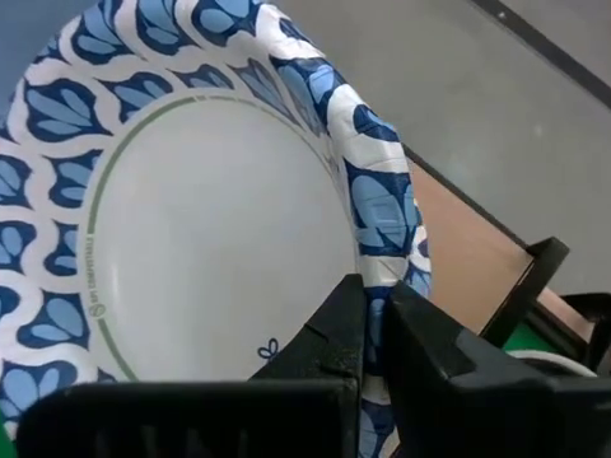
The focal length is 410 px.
Input: depth from camera for the spot at (x=344, y=36)
Output: around 1383 mm
Input: depth from camera for the spot at (x=187, y=144)
Output: around 154 mm
Input: depth from camera for the spot at (x=228, y=168)
Output: around 151 mm
Input: depth from camera for the spot at (x=325, y=316)
Output: around 80 mm
